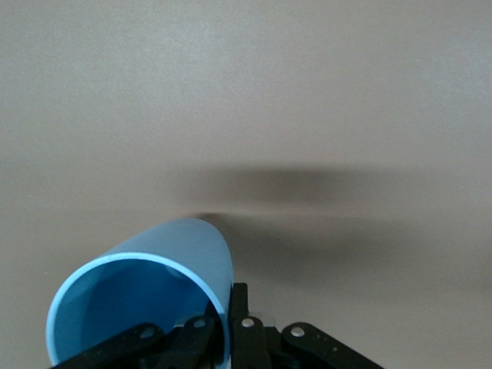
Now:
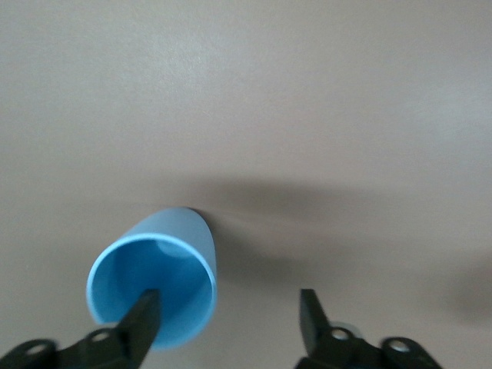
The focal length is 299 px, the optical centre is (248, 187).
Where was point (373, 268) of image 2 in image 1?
[424, 247]
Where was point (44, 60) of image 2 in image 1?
[33, 44]
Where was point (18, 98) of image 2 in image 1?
[12, 91]
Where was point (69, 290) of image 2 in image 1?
hidden
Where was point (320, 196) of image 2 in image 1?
[357, 168]
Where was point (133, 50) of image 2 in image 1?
[128, 21]
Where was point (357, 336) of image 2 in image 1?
on the gripper
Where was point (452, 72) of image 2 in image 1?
out of view
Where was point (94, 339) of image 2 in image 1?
on the gripper
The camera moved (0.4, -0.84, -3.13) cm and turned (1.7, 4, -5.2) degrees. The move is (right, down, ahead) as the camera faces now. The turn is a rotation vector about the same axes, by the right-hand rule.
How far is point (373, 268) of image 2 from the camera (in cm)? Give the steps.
Match in image 1: (424, 247)
Lens distortion: small
Without the rotation = (424, 247) rotated by (-1.7, -4, 5.2) degrees = (392, 268)
Disparity in x = 392 - 373 = 19 px
Pixels from centre = 392 - 248 = 144 px
Depth = (focal length · move right - pixels from centre · move ahead) / disparity = (299 · 0.4 - 144 · (-3.13)) / 19 = (119.6 - (-450.72)) / 19 = 570.32 / 19 = 30.0 cm
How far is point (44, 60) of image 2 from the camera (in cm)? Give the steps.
Match in image 1: (33, 44)
Lens distortion: small
Without the rotation = (33, 44) rotated by (-1.7, -4, 5.2) degrees = (18, 27)
Disparity in y = 27 - 60 = -33 px
Pixels from centre = 27 - 187 = -160 px
Depth = (focal length · move down - pixels from centre · move ahead) / disparity = (299 · (-0.84) - (-160) · (-3.13)) / (-33) = (-251.16 - 500.8) / (-33) = -751.96 / (-33) = 22.8 cm
